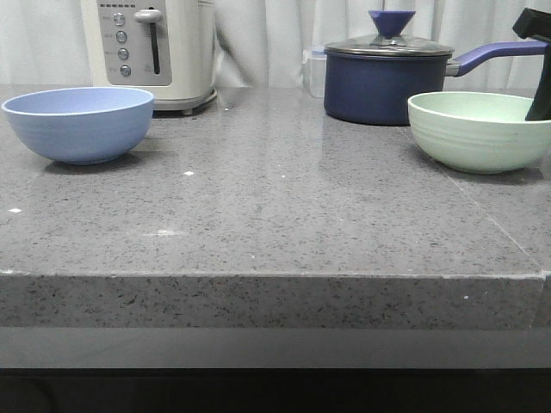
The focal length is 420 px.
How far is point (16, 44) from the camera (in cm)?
80.0
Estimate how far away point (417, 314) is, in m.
0.253
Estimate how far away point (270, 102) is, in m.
0.844
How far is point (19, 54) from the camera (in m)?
0.811
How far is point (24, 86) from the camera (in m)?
0.835
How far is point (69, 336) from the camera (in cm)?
28.4
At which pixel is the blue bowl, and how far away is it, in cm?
(67, 125), 35.6 cm
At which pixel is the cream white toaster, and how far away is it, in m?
(164, 49), 0.543 m
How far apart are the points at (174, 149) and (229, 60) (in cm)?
36.7
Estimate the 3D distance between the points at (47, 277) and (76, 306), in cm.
2.4
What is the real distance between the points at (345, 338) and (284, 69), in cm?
63.3
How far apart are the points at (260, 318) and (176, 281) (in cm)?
5.5
